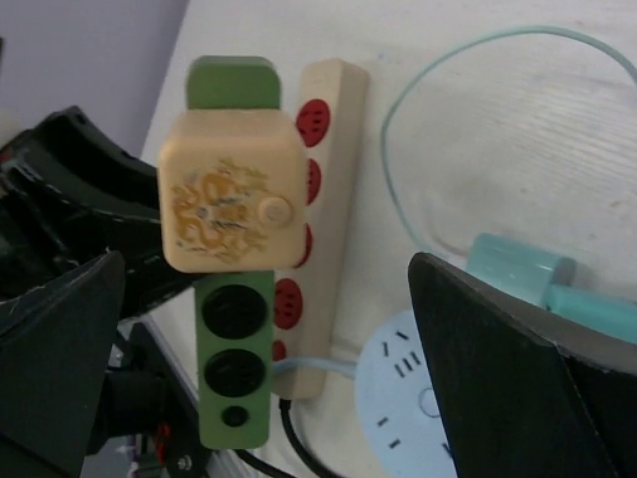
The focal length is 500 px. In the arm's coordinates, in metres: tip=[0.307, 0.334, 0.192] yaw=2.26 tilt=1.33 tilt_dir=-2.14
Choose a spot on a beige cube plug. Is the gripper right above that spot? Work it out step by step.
Beige cube plug: at (231, 166)
Spot straight below the gripper: (534, 303)
Error right in the image ≈ -0.022 m
Error up in the image ≈ 0.039 m
Image right, in the arm's axes = (cos(yaw), sin(yaw)) = (cos(2.26), sin(2.26)) = (-0.636, 0.772)
Image up, in the arm's axes = (-sin(yaw), cos(yaw)) = (-0.772, -0.636)
Move = error right × image right + error up × image up = -0.022 × (-0.636, 0.772) + 0.039 × (-0.772, -0.636) = (-0.016, -0.042) m
Target = tip + move = (0.307, 0.334) + (-0.016, -0.042) = (0.291, 0.292) m
Distance to move = √((-0.016)² + (-0.042)²) = 0.045 m
Lined up (within 0.02 m)? 0.045 ≥ 0.02, so no
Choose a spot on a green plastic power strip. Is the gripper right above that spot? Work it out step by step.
Green plastic power strip: at (233, 301)
Spot straight below the gripper: (534, 303)
Error right in the image ≈ -0.107 m
Error up in the image ≈ 0.002 m
Image right, in the arm's axes = (cos(yaw), sin(yaw)) = (cos(2.26), sin(2.26)) = (-0.636, 0.772)
Image up, in the arm's axes = (-sin(yaw), cos(yaw)) = (-0.772, -0.636)
Move = error right × image right + error up × image up = -0.107 × (-0.636, 0.772) + 0.002 × (-0.772, -0.636) = (0.067, -0.084) m
Target = tip + move = (0.307, 0.334) + (0.067, -0.084) = (0.374, 0.250) m
Distance to move = √(0.067² + (-0.084)²) = 0.107 m
Lined up (within 0.02 m)? 0.107 ≥ 0.02, so no
